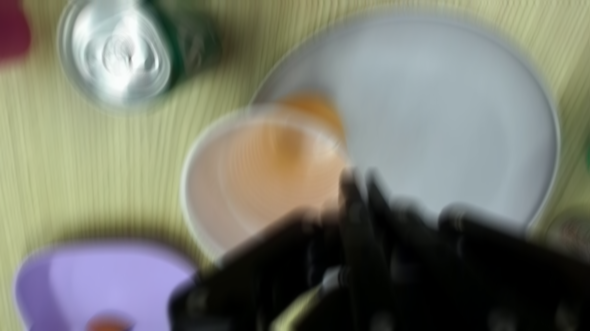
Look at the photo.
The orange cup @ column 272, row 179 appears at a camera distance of 23cm.
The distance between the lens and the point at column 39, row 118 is 29cm.
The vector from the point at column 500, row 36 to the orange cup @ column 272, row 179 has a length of 20cm.
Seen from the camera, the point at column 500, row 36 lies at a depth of 25cm.
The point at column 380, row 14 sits 25cm from the camera.
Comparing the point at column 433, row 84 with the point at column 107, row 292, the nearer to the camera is the point at column 433, row 84.
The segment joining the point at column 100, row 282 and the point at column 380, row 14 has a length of 36cm.
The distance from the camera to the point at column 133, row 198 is 31cm.
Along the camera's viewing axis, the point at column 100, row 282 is 35cm out.
